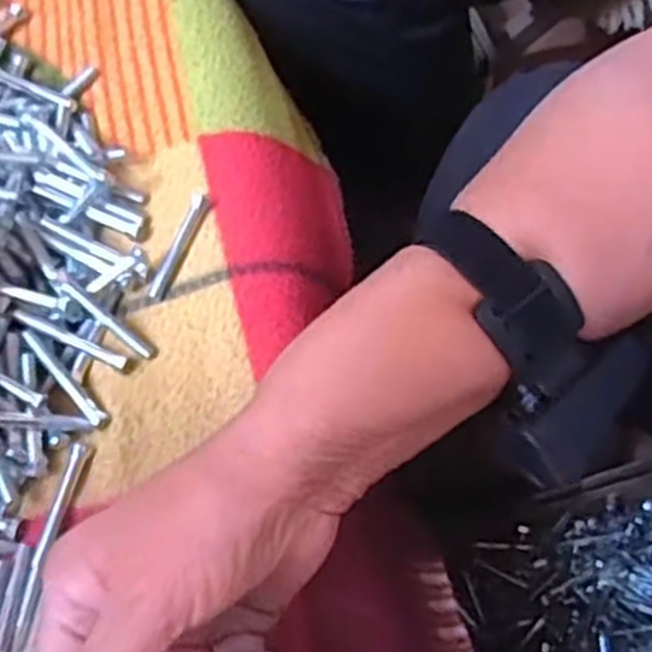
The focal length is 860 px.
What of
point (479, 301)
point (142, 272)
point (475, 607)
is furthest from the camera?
point (475, 607)

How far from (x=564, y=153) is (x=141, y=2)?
29.5cm

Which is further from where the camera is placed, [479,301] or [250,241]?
[250,241]

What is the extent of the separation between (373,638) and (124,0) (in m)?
0.375

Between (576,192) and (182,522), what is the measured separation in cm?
18.4

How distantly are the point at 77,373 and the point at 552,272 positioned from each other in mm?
236

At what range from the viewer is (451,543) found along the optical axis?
672mm

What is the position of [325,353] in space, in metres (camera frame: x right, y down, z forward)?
(0.001, 0.010, 0.302)

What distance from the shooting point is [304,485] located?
293 mm

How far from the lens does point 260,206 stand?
1.484 ft

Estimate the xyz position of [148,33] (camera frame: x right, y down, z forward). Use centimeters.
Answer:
(-9.6, -16.2, 50.1)

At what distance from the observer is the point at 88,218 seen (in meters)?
0.453

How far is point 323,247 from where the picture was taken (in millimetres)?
468

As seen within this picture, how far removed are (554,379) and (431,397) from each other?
0.188 feet

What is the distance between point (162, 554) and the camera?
0.901 ft

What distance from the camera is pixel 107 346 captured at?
430mm

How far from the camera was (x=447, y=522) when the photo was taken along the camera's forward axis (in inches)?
26.80

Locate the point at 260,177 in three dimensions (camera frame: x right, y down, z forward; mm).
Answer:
(-33, -77, 463)

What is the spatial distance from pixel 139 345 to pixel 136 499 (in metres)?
0.132

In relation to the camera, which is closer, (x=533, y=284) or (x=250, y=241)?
(x=533, y=284)

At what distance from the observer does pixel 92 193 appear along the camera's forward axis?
455mm

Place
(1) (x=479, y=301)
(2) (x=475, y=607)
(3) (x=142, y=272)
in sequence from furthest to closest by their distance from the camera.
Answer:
(2) (x=475, y=607), (3) (x=142, y=272), (1) (x=479, y=301)
